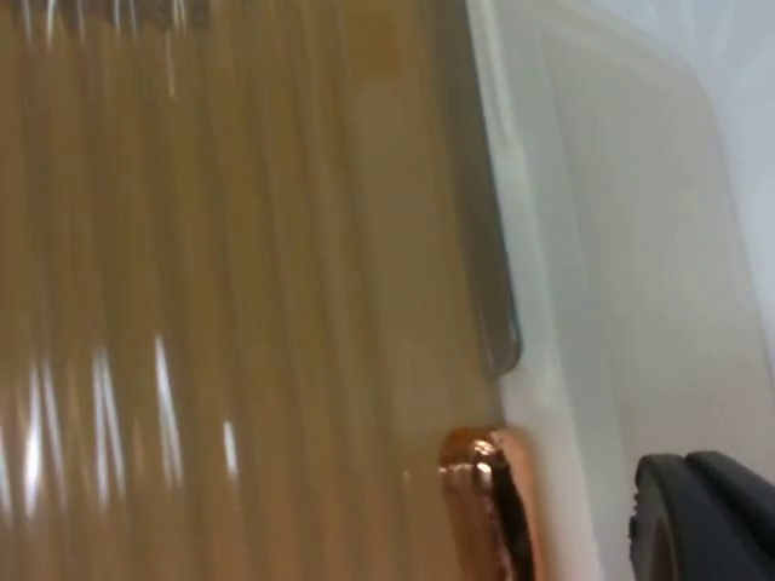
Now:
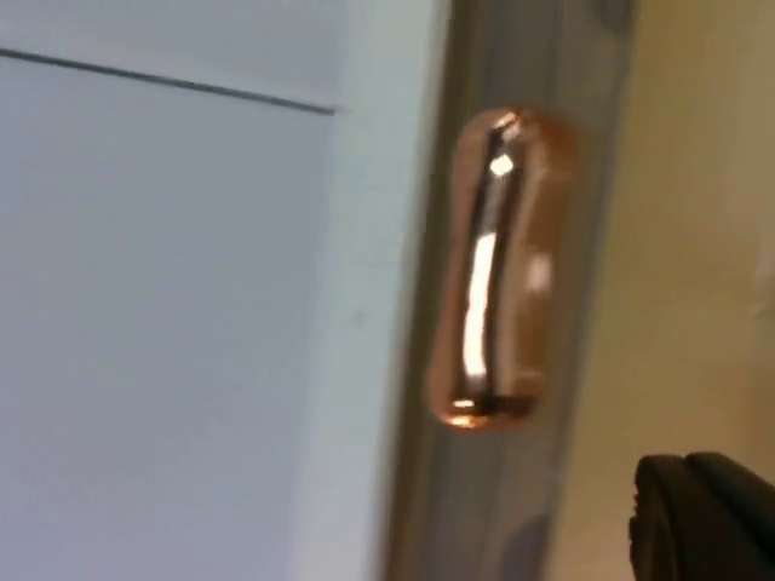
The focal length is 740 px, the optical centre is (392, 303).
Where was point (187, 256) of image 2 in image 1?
out of view
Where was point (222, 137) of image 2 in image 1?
out of view
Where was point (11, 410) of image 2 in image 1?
out of view
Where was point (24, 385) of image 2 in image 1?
out of view
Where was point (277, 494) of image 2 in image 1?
out of view
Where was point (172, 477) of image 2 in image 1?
out of view
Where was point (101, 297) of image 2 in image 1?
out of view
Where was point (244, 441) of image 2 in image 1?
out of view
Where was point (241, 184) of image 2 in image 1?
out of view
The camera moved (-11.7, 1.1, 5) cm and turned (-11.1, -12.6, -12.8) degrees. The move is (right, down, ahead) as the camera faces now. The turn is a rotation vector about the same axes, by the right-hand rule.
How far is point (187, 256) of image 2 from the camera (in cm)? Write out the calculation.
In image 1: out of view, so can't triangulate
Depth ≈ 36.6 cm
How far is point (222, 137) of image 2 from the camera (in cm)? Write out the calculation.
In image 1: out of view, so can't triangulate
Depth ≈ 35.1 cm
